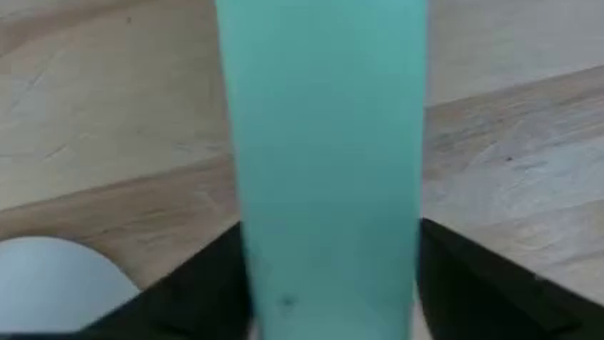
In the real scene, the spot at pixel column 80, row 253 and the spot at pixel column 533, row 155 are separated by 13.6 cm, point to point.
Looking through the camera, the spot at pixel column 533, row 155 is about 13.4 cm away.
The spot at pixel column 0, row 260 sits 13.3 cm from the camera.
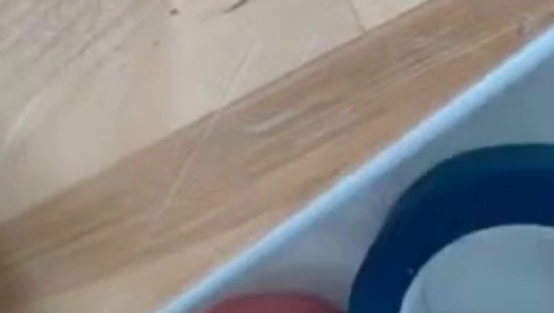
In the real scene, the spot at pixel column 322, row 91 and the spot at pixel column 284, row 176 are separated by 2.2 cm, point to point.
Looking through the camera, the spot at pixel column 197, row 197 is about 16.9 cm away.
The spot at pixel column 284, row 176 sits 16.0 cm from the camera.
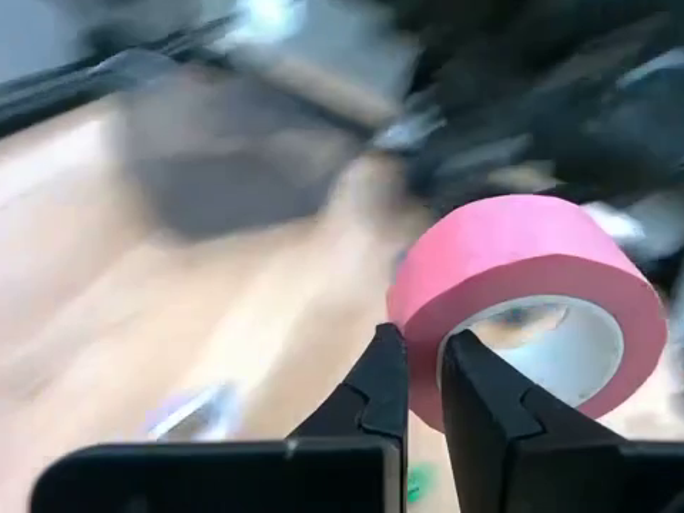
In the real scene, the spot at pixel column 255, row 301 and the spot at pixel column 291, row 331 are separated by 3.9 cm, point to point.
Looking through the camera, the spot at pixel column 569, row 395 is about 12.1 cm away.
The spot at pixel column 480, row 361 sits 8.2 cm from the camera.
